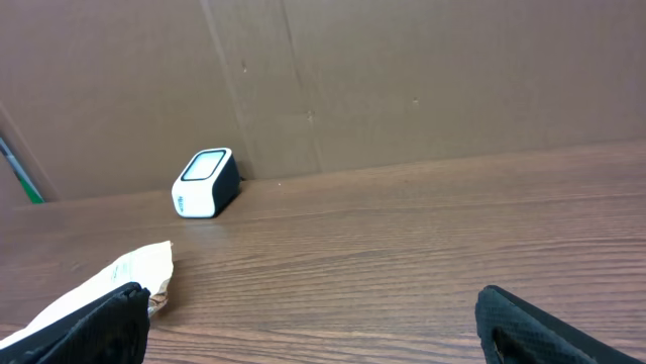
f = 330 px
How far away does the spot at (330, 184) sit from the point where this was shot? Answer in a sentence.
Answer:
From the look of it, the spot at (330, 184) is 23.9 in from the camera.
What is the distance between the camera and the spot at (346, 54)? Answer in a sentence.
Answer:
The distance between the camera and the spot at (346, 54) comes out to 21.9 in.
For the log: distance between the spot at (188, 141) and the spot at (576, 122)? Answer in a sentence.
Answer:
The real-world distance between the spot at (188, 141) and the spot at (576, 122) is approximately 28.6 in.
In this image, which is closer: the spot at (428, 131) or the spot at (209, 341)? Answer in a sentence.
Answer:
Of the spot at (428, 131) and the spot at (209, 341), the shallower in depth is the spot at (209, 341).
